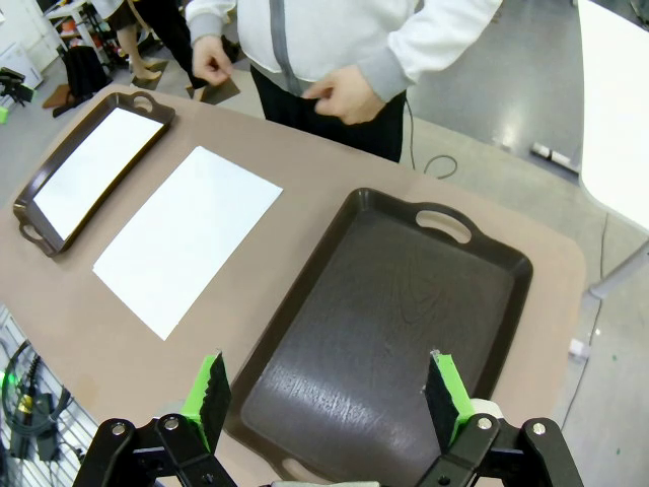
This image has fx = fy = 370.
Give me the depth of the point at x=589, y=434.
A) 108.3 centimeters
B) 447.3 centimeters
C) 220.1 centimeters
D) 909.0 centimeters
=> A
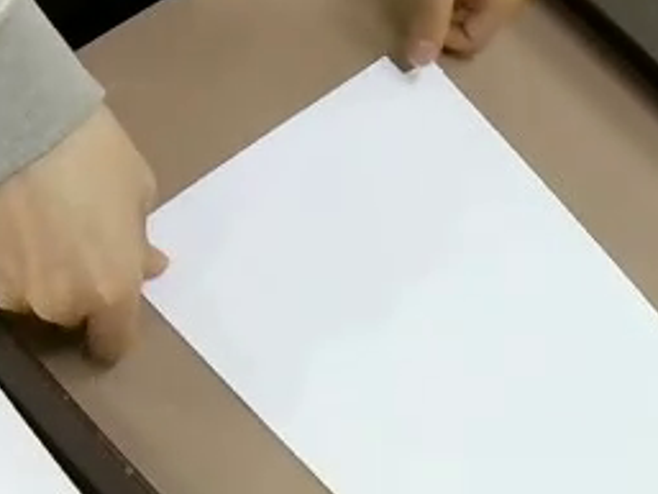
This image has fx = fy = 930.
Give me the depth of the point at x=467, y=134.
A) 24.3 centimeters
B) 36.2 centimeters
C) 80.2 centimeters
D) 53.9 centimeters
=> D
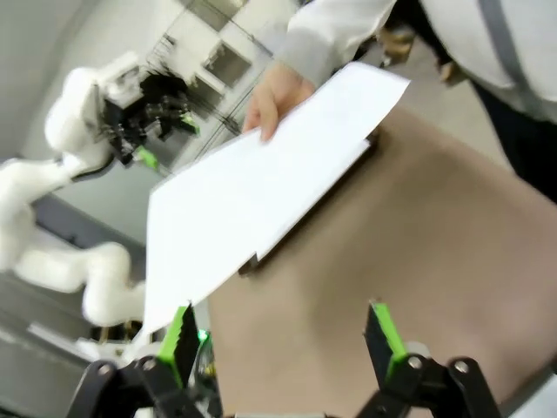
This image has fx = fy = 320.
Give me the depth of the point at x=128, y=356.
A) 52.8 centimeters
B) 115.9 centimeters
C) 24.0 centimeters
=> B
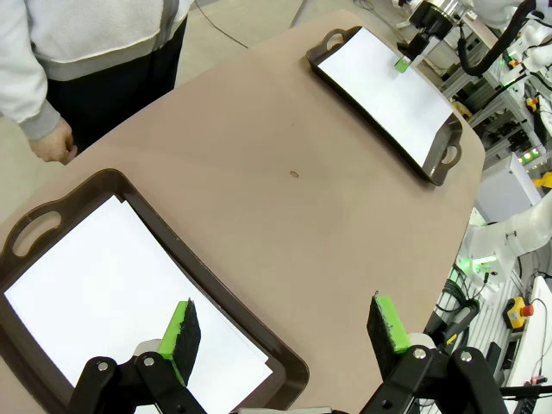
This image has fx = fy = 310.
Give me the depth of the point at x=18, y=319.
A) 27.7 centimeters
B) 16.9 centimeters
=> A
